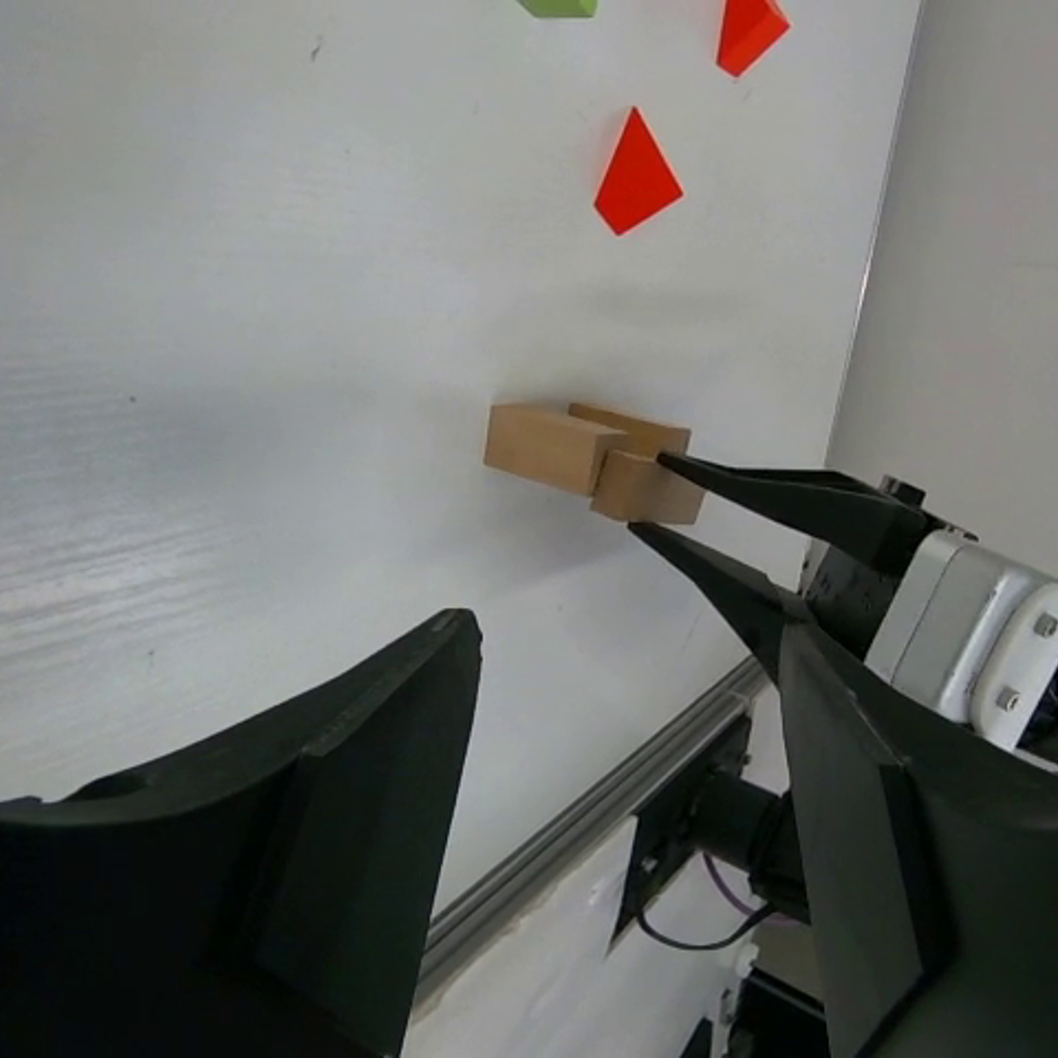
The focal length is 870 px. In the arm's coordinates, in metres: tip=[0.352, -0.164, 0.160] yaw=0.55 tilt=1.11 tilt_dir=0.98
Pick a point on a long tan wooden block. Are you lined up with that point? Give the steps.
Long tan wooden block: at (651, 439)
Where the gripper would land if it went straight down: (109, 461)
Gap right in the image ≈ 0.195 m
Gap up in the image ≈ -0.056 m (measured in the arm's xy plane; from this camera angle, the point appears above the landing spot)
Image right, in the arm's axes = (cos(yaw), sin(yaw)) = (cos(0.55), sin(0.55)) = (0.853, 0.523)
Image up, in the arm's axes = (-sin(yaw), cos(yaw)) = (-0.523, 0.853)
Move = gap right * image right + gap up * image up = 0.195 * (0.853, 0.523) + (-0.056) * (-0.523, 0.853) = (0.196, 0.054) m
Target = tip + move = (0.352, -0.164) + (0.196, 0.054) = (0.548, -0.110) m
Length of the move = sqrt(0.196^2 + 0.054^2) = 0.203 m
Lined up (within 0.02 m)? 0.203 >= 0.02, so no
